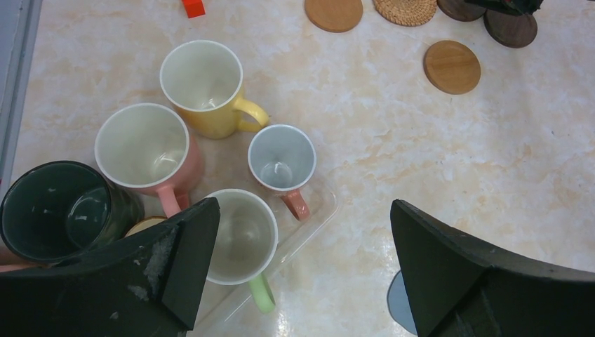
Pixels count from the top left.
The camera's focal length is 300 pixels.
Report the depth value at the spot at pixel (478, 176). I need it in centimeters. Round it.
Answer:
From the lens, the spot at pixel (478, 176) is about 42 centimeters away.
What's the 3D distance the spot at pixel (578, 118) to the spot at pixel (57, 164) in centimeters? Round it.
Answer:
Measured point to point, the spot at pixel (578, 118) and the spot at pixel (57, 164) are 68 centimeters apart.
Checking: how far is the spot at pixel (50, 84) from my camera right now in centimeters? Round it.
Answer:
Seen from the camera, the spot at pixel (50, 84) lies at a depth of 38 centimeters.
